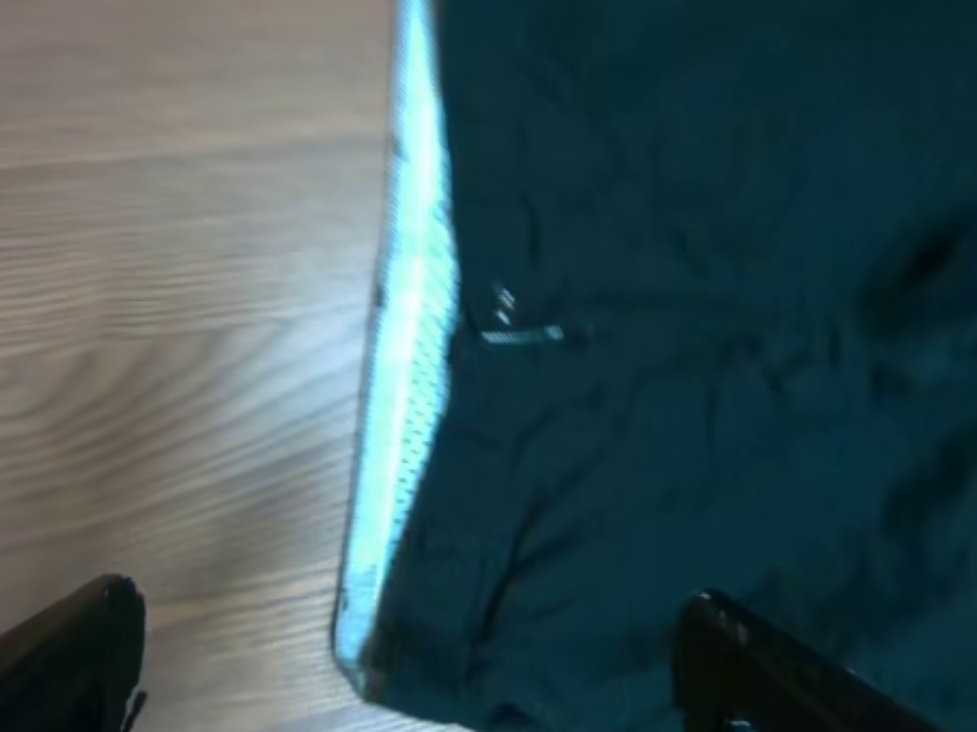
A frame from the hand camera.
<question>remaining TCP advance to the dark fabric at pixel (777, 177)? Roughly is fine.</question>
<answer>14 in</answer>
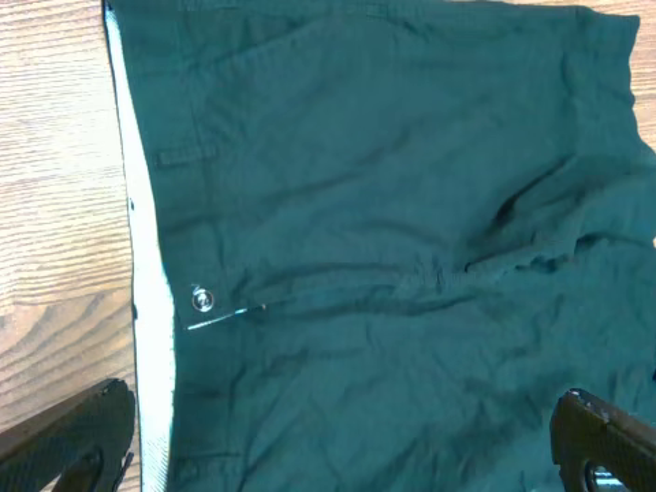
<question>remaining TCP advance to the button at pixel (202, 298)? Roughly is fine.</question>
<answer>8 in</answer>
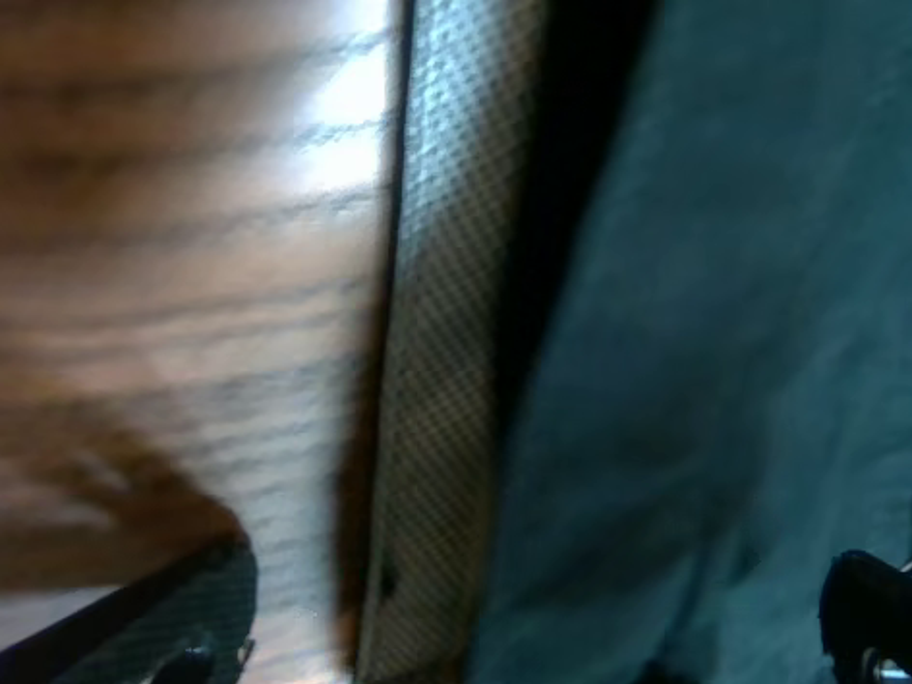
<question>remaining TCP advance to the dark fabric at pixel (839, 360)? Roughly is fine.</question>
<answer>2 in</answer>
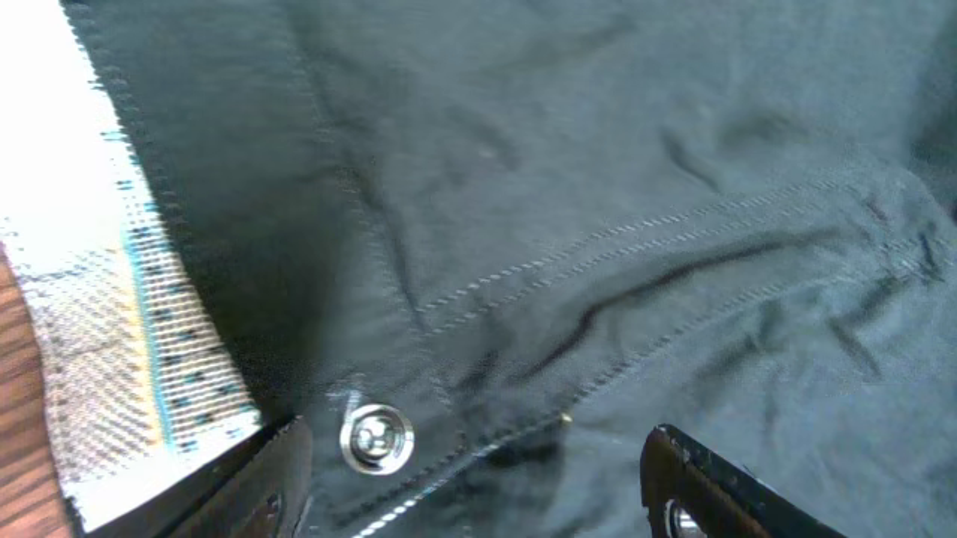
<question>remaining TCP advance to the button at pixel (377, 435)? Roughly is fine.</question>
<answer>1 in</answer>
